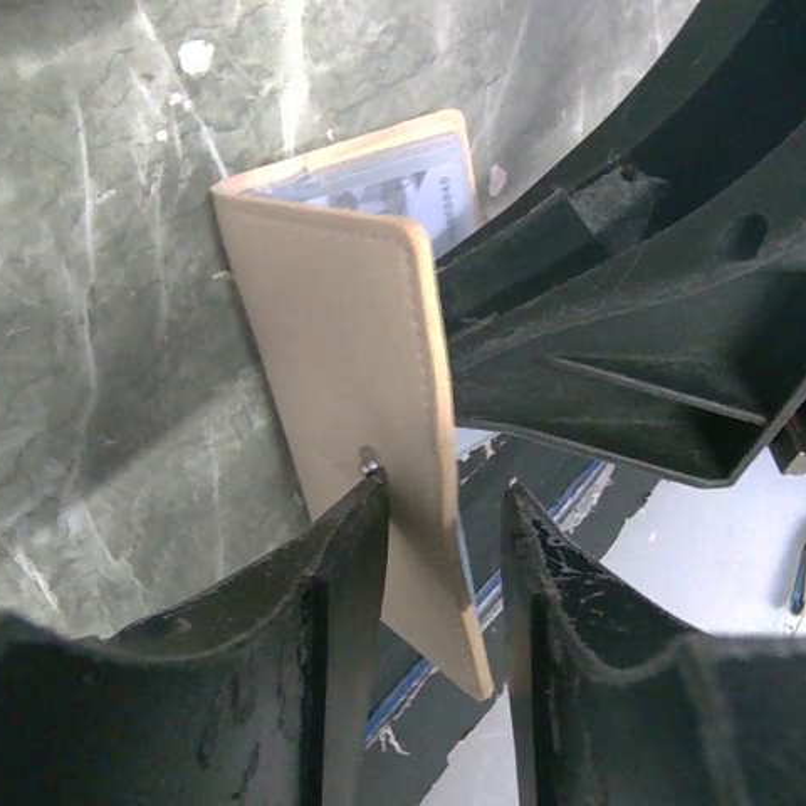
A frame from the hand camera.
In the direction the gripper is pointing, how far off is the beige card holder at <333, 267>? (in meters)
approx. 0.023 meters
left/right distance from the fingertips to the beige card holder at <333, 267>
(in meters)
left 0.020 meters
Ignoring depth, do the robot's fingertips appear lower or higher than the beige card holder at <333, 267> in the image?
lower
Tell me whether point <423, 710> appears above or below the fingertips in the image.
below
